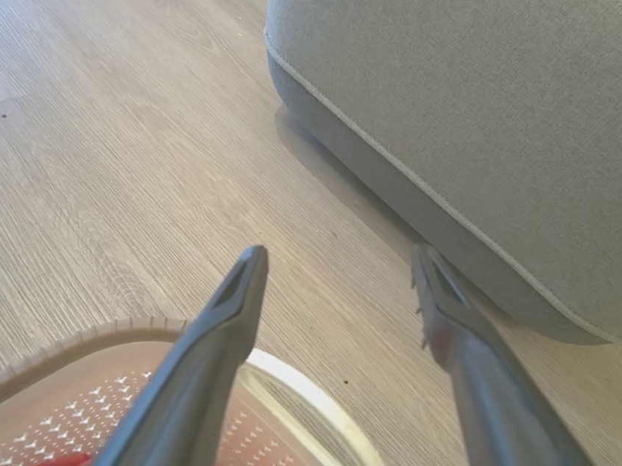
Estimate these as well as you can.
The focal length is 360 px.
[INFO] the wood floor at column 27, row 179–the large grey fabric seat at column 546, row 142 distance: 50.0cm
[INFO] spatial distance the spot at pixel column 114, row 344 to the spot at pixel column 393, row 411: 27.5cm
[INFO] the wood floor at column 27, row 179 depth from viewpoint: 38.6cm
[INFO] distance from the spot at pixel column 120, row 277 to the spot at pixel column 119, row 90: 28.3cm
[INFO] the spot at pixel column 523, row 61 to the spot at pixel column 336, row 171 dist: 30.0cm
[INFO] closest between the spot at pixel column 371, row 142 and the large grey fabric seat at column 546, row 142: the large grey fabric seat at column 546, row 142
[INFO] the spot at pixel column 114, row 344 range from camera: 19.1cm
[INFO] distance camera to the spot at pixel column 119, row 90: 49.6cm
